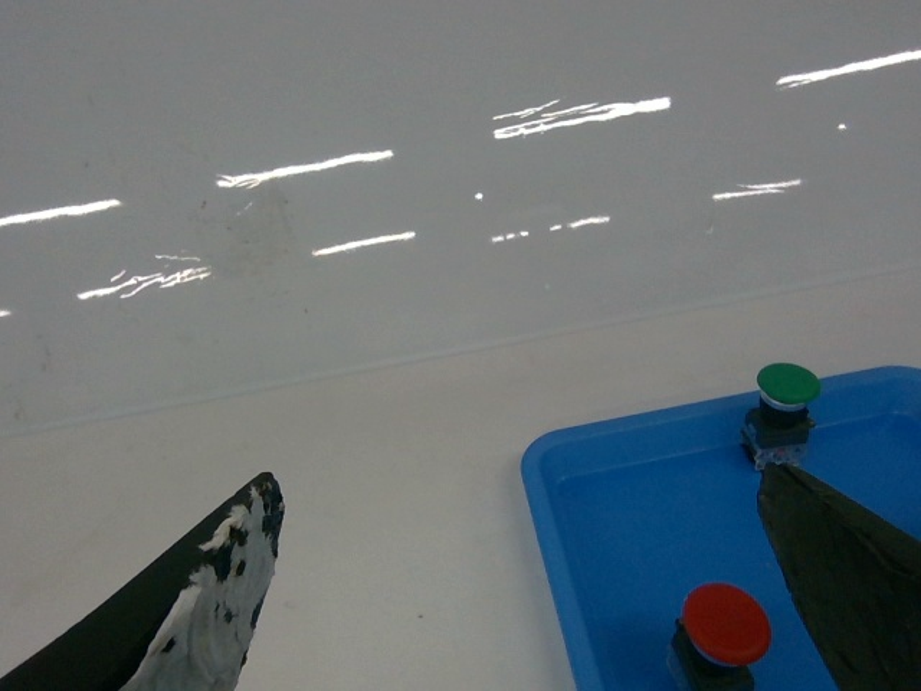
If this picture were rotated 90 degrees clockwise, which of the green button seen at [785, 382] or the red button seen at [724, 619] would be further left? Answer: the red button
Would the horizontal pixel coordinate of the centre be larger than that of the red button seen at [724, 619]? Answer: no
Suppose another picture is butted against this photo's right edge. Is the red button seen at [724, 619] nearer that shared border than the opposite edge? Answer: yes
